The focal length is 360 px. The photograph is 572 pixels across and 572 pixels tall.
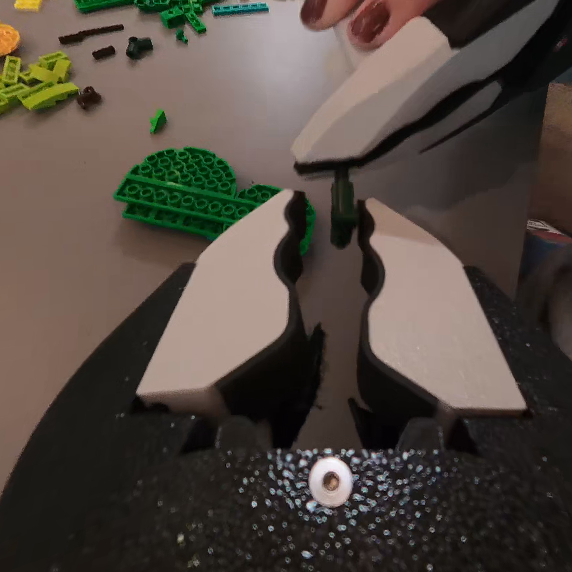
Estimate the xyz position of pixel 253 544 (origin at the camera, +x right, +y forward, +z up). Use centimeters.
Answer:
(-0.3, 5.0, -3.0)

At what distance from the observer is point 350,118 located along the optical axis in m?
0.102

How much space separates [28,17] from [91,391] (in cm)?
34.5

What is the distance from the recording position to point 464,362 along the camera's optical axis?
0.228ft

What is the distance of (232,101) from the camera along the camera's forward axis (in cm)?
25.5

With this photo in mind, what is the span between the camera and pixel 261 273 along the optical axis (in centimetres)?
9.2

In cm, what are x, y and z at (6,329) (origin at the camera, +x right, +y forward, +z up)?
(-13.3, 20.2, -1.7)

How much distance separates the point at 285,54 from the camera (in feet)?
0.897

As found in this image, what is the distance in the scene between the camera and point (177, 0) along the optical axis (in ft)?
0.927

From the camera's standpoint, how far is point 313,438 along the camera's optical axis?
0.612 ft

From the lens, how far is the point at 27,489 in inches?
2.42

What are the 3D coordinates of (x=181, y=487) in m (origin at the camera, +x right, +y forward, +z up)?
(-0.013, 0.055, -0.025)

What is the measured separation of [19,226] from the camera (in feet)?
0.719

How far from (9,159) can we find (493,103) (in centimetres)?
27.3

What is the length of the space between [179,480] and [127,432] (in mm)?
15
